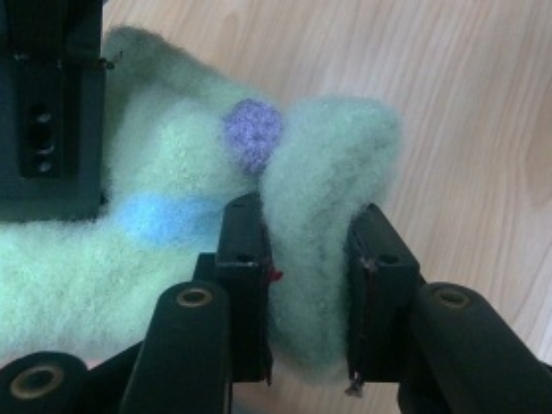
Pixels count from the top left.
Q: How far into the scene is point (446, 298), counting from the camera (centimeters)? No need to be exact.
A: 7 centimeters.
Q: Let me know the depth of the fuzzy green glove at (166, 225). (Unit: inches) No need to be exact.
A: 4 inches.
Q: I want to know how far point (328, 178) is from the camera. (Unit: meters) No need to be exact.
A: 0.09 meters.
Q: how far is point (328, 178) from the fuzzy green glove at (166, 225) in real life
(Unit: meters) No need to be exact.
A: 0.04 meters.
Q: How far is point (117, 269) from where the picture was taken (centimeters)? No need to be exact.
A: 9 centimeters.
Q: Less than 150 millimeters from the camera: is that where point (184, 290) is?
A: Yes.
